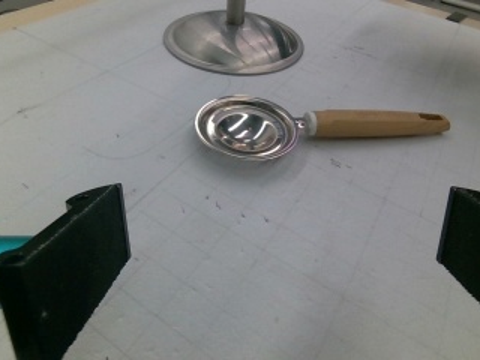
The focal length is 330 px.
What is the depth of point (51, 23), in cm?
33.7
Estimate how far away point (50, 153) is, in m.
0.212
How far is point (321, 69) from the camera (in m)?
0.328
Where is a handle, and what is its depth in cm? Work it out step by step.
Location: (329, 123)
Edge pixels: (377, 111), (377, 135)
Size in the image = 135 - 111 = 24 px
True size ~ 1.8 cm
Depth = focal length * true size / size in the image = 330 * 1.8 / 24 = 24.8 cm
